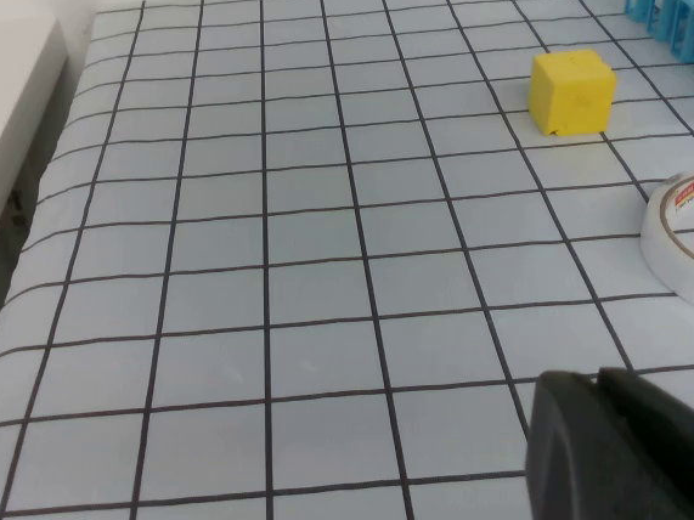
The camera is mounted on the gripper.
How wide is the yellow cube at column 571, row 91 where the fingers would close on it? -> For the yellow cube at column 571, row 91, the width is 50 millimetres.
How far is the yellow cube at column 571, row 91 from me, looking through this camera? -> The camera is separated from the yellow cube at column 571, row 91 by 444 millimetres.
